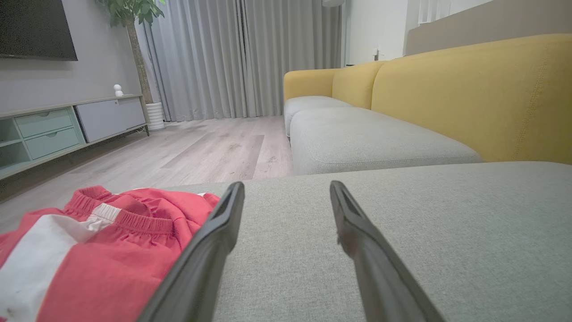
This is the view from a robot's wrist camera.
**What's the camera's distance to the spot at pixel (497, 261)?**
21.8 cm

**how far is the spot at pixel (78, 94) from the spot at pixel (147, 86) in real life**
88.7 cm

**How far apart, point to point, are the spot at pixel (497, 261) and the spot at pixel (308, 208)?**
22.3 cm

